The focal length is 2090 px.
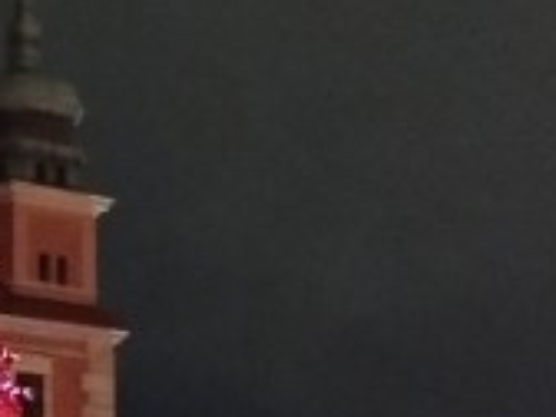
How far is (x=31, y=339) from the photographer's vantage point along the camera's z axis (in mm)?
30747

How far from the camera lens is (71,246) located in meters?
32.2

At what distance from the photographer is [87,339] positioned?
31.6 metres

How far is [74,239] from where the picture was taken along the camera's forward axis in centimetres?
3231

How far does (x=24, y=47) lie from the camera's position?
3368 cm

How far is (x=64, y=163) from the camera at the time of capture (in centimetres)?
3306

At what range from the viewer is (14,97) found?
32607 mm

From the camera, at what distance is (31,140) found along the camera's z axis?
32.6m

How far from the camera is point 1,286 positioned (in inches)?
1215
